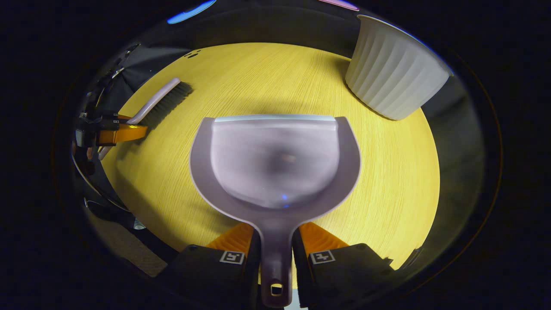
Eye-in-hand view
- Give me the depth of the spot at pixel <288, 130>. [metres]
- 0.176m
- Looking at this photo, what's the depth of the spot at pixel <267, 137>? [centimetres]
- 17.6cm
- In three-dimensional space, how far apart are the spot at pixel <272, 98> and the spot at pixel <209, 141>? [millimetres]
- 132mm
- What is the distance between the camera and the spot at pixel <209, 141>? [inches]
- 6.8in
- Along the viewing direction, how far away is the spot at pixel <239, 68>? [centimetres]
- 25.9cm
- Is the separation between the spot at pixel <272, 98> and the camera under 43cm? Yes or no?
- yes
